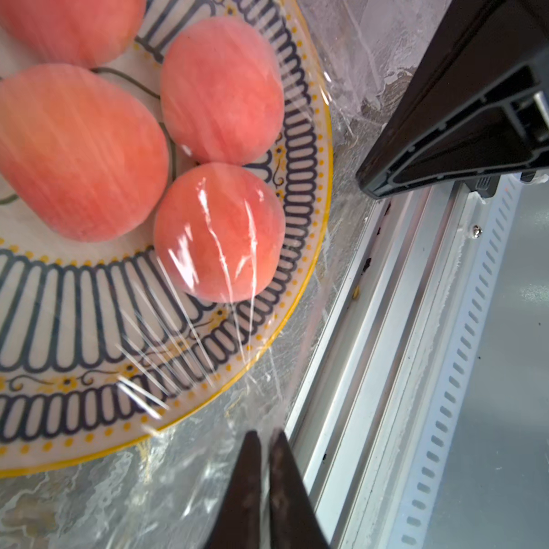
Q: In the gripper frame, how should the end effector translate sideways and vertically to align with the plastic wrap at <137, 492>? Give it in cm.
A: 5.7 cm left and 5.6 cm down
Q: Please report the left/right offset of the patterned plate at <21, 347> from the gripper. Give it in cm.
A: 8.3 cm left
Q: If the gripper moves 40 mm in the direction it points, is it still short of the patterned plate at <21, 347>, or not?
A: no
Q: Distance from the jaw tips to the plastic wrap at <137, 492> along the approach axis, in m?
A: 0.018 m
